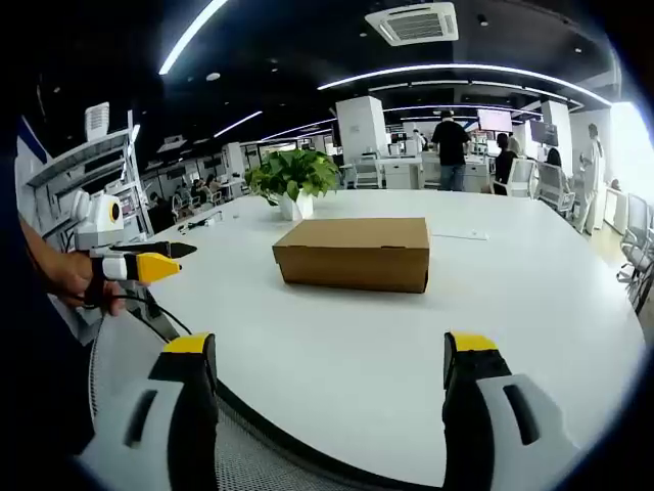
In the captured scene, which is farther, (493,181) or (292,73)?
(292,73)

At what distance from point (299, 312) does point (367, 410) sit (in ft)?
0.703

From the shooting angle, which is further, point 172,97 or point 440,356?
point 172,97

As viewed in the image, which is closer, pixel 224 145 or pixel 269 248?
pixel 269 248

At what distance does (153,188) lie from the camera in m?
4.806

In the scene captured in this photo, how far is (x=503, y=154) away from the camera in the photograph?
1.798 metres

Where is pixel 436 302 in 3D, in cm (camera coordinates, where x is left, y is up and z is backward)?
(-18.5, -10.3, -32.2)

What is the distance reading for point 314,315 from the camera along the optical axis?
352 millimetres

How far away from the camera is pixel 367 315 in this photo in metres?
0.332

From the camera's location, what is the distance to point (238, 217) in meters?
1.156

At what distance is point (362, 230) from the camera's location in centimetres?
42.8

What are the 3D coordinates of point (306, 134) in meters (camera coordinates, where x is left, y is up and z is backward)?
(0.618, 3.060, -5.600)

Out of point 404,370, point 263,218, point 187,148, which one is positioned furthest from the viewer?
point 187,148

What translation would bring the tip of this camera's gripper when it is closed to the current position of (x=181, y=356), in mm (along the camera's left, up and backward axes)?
(79, 2, 56)

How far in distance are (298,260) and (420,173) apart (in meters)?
3.206

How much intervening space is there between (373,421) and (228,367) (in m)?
0.215

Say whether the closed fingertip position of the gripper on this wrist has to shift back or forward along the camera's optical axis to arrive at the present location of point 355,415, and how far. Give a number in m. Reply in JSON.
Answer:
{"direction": "forward", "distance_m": 0.049}

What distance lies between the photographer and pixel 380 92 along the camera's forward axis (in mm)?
4595

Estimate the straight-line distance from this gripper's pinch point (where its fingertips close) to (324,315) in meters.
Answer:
0.232

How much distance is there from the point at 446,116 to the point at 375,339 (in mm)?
3133

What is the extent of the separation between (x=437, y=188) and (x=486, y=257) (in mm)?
2831

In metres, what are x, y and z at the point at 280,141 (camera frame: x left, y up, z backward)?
(1.363, 2.889, -5.652)

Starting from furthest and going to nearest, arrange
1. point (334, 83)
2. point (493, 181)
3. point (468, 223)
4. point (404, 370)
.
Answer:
point (334, 83), point (493, 181), point (468, 223), point (404, 370)

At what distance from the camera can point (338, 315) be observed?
1.126 ft

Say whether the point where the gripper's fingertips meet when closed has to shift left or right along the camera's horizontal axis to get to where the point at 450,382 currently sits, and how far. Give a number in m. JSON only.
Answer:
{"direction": "right", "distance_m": 0.039}

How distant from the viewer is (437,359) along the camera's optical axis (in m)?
0.221

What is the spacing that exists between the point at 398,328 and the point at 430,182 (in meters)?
3.175
